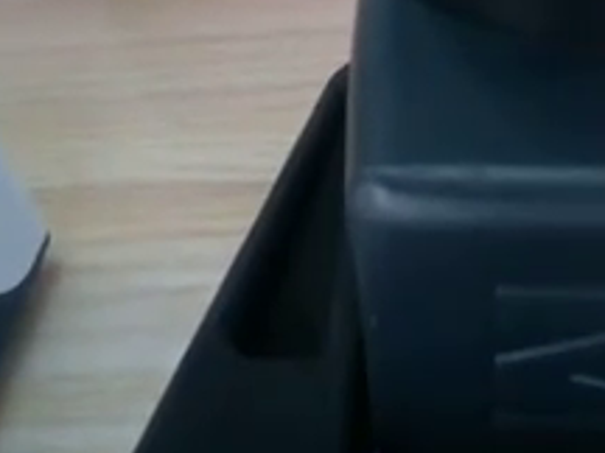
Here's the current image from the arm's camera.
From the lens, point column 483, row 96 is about 64 mm away.
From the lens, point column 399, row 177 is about 62 mm away.
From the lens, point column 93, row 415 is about 198 mm away.
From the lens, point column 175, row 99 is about 271 mm away.
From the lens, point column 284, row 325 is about 88 mm away.
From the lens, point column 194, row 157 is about 250 mm away.
